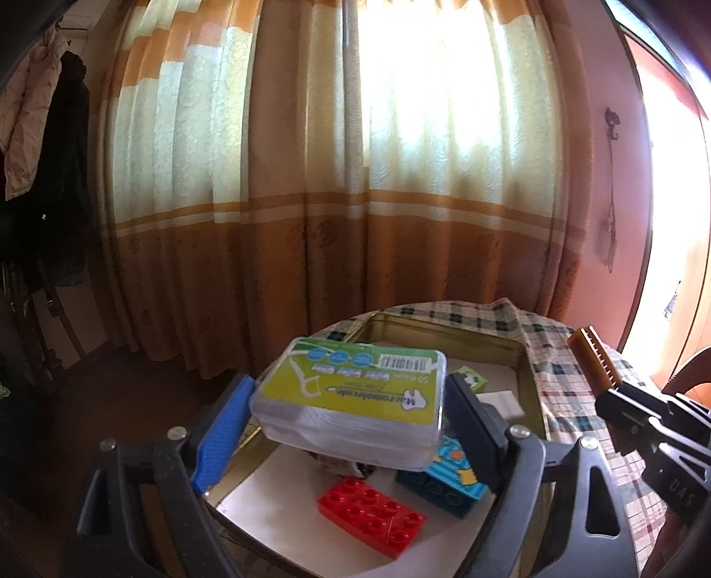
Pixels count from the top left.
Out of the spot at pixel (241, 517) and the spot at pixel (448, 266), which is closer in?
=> The spot at pixel (241, 517)
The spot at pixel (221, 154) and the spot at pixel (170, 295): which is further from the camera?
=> The spot at pixel (170, 295)
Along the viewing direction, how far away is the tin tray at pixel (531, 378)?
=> 21.6 centimeters
